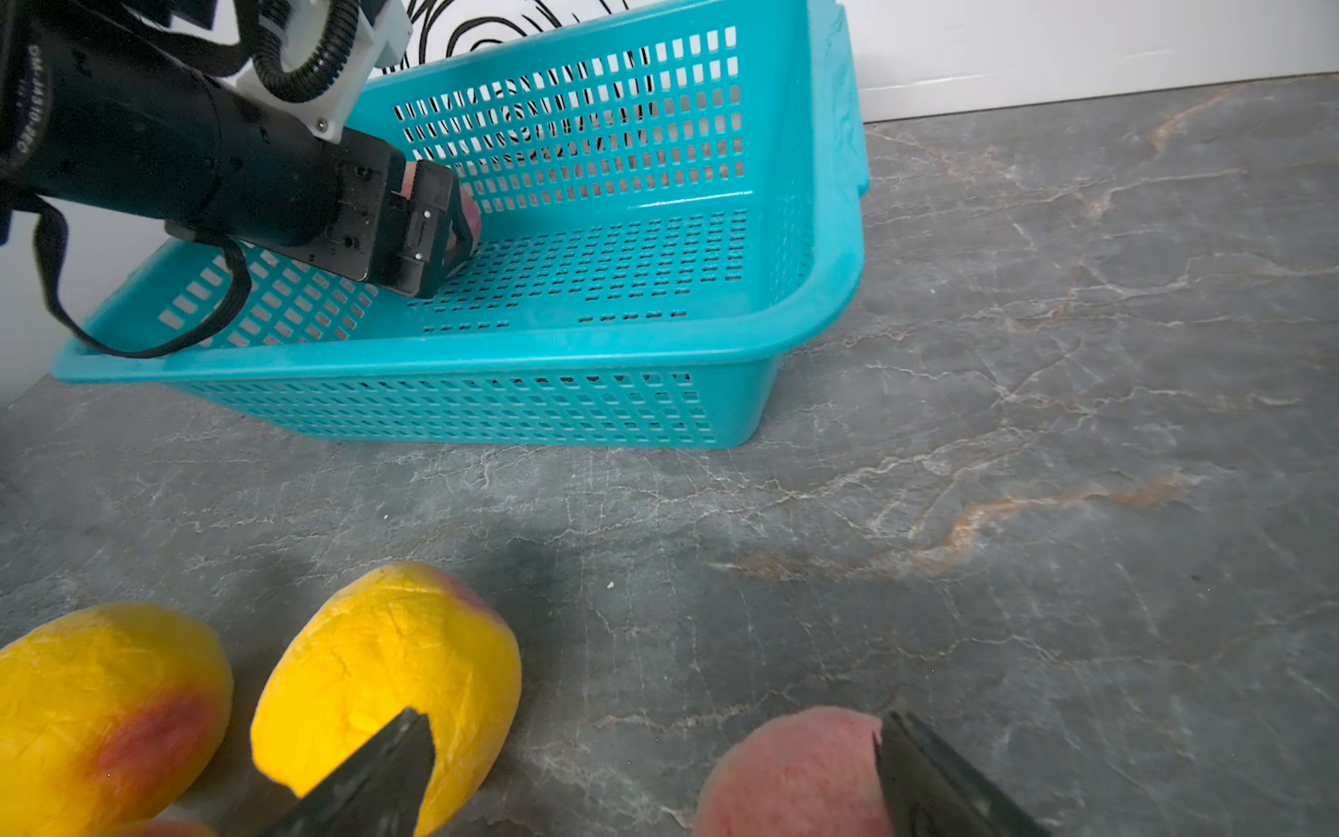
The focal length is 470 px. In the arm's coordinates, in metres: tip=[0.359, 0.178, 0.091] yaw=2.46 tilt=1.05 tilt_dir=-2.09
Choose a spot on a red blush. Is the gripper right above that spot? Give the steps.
Red blush: pixel (157, 734)
Going straight down, the gripper lands at: (737, 710)
Gap right in the picture ≈ -0.207 m
Gap up in the picture ≈ -0.010 m
Picture right, in the arm's axes = (cos(yaw), sin(yaw)) = (cos(2.46), sin(2.46)) = (-0.777, 0.630)
Picture up, in the arm's axes = (-sin(yaw), cos(yaw)) = (-0.630, -0.777)
Move = gap right × picture right + gap up × picture up = -0.207 × (-0.777, 0.630) + (-0.010) × (-0.630, -0.777) = (0.167, -0.123) m
New position = tip + move = (0.359, 0.178) + (0.167, -0.123) = (0.526, 0.055) m
Length of the move = √(0.167² + (-0.123)²) = 0.207 m
Lined up (within 0.02 m)? 0.207 ≥ 0.02, so no
